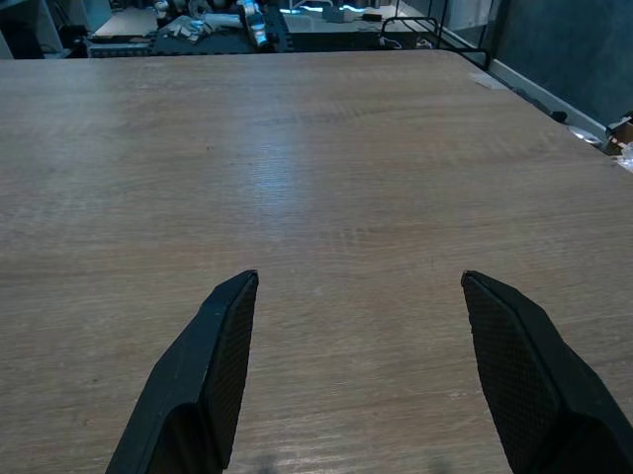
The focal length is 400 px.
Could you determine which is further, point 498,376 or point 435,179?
point 435,179

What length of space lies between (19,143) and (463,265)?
0.334m

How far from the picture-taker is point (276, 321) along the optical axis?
0.607ft

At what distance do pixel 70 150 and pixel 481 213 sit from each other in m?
0.298

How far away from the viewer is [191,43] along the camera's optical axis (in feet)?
4.666

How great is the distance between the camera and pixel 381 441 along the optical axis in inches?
5.84

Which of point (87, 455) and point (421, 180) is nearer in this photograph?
point (87, 455)

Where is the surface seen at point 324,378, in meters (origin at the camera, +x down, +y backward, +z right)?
(0.059, -0.166, 0.004)

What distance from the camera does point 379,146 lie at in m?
0.318

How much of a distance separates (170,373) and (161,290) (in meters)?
0.142

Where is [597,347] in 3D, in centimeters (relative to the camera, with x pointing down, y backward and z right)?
(5.1, -18.3, 13.0)

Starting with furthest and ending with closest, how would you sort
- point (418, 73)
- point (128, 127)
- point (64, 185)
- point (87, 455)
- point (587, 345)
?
point (418, 73)
point (128, 127)
point (64, 185)
point (587, 345)
point (87, 455)

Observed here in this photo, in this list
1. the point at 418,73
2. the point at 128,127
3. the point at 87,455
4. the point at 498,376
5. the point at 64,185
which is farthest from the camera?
the point at 418,73

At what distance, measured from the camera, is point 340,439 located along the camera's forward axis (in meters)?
0.148

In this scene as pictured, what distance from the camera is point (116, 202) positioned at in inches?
9.87

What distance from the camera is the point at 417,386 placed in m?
0.166

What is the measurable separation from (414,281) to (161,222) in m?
0.150

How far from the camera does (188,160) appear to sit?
0.961ft

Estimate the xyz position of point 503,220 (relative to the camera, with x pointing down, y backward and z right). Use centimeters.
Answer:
(-1.0, -25.2, 11.9)

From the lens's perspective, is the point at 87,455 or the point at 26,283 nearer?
the point at 87,455

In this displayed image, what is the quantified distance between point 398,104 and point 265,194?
0.195 meters

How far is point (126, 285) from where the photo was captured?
20.2 centimetres

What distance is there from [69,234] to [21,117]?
0.649ft
